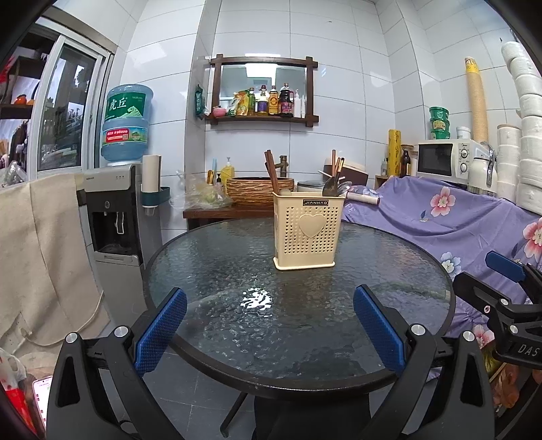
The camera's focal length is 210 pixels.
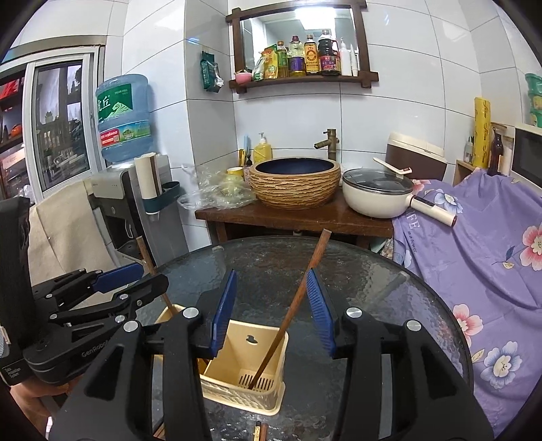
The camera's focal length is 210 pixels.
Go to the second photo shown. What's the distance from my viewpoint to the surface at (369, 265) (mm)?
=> 480 mm
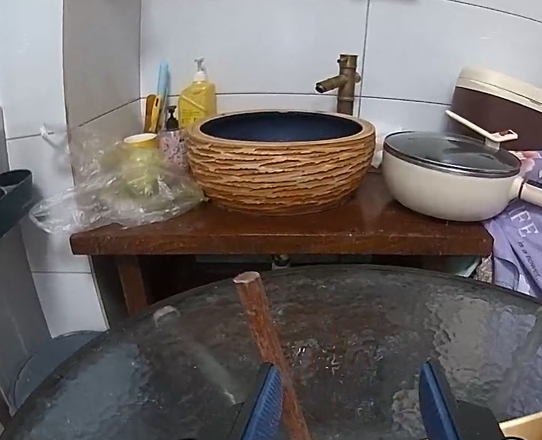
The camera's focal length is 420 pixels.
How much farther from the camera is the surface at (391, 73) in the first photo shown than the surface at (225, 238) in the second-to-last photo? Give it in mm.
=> 282 mm
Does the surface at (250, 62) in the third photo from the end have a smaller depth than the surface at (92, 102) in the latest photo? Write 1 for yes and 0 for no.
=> 0
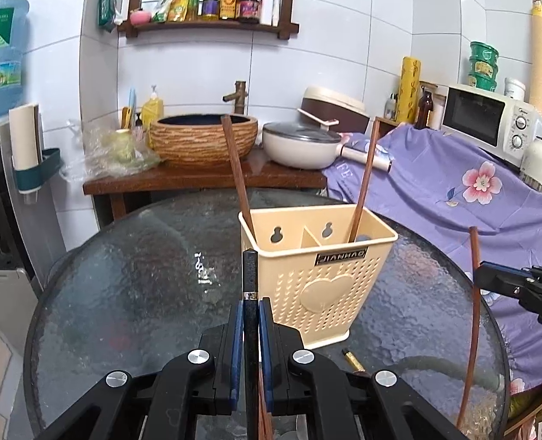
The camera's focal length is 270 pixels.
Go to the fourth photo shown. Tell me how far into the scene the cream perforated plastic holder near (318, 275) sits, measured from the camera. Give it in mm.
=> 225 mm
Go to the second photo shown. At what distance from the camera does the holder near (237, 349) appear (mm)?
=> 216 mm
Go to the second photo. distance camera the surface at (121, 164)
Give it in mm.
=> 715 mm
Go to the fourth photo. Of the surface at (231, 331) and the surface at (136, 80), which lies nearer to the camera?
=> the surface at (231, 331)
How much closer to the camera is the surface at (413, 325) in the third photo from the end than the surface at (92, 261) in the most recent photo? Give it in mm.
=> 322 mm
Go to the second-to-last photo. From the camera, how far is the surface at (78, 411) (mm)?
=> 366 mm
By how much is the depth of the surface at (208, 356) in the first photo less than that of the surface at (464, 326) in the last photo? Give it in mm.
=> 124 mm
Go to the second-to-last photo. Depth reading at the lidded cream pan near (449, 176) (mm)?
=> 681 mm
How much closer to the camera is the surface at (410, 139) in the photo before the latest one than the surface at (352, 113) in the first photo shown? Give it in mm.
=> 499 mm
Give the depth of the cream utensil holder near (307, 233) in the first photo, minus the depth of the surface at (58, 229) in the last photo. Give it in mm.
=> -340 mm
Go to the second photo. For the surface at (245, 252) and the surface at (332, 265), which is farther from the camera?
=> the surface at (245, 252)
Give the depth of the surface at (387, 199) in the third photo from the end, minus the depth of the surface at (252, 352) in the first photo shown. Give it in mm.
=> 383 mm
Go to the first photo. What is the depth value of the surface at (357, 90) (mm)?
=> 1265 mm
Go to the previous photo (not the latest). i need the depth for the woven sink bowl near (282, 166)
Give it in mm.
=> 704 mm
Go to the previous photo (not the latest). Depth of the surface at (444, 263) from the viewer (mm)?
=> 755 mm
